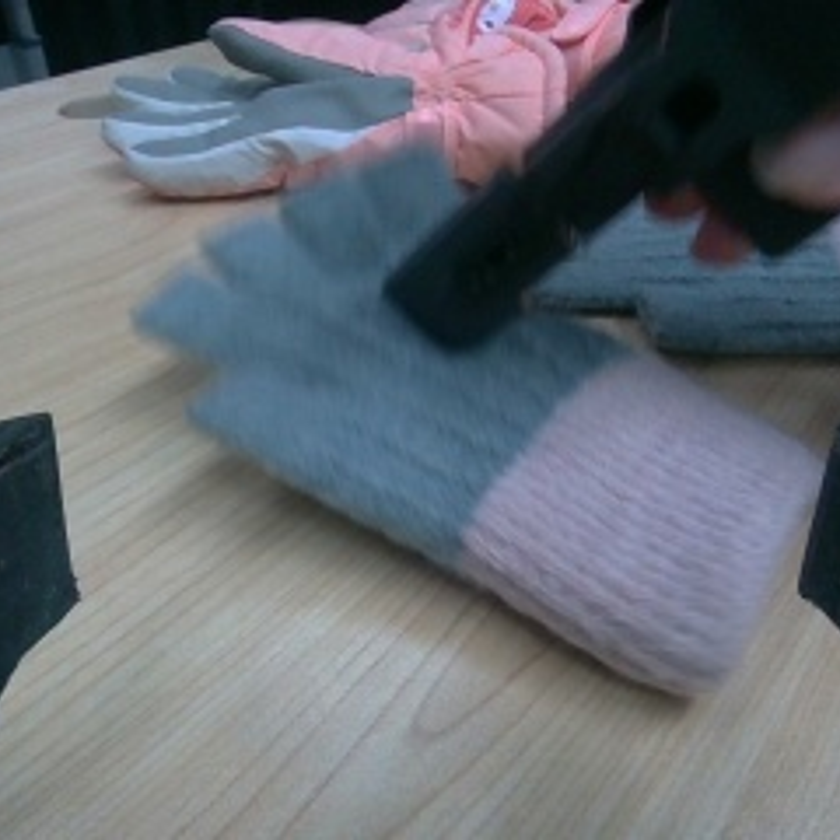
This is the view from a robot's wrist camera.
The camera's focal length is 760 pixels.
Does the pink fabric at (638, 516) surpass 3 cm in width? Format: JSON

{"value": true}

From this vantage point, how far off is the knit glove at (530, 453) in centimeters? Format: JSON

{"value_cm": 16.2}

